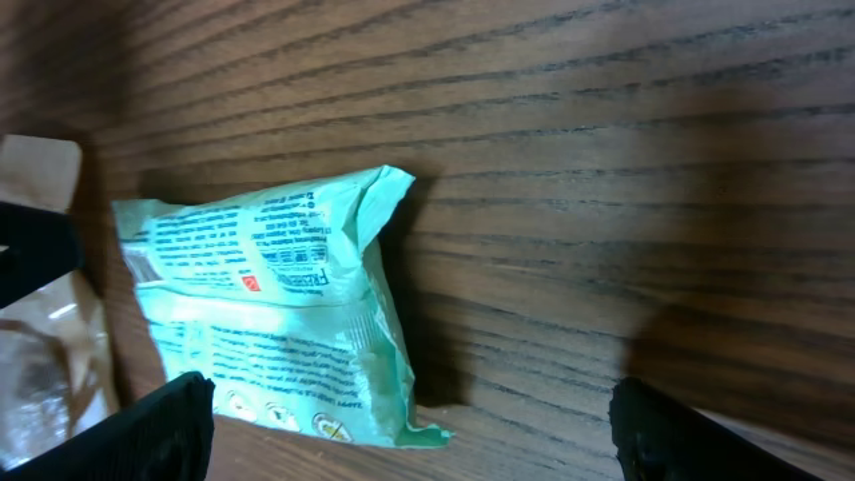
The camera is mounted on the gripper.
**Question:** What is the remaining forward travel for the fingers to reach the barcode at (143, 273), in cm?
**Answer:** 5.4 centimetres

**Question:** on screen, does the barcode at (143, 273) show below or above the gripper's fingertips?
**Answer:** above

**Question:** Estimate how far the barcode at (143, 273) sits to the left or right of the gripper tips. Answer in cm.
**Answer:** 9.4 centimetres left

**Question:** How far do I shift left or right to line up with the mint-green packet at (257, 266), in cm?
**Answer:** 4.3 centimetres left

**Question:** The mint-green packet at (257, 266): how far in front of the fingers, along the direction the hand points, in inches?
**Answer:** 1.1 inches

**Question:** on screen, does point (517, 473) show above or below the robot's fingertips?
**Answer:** below

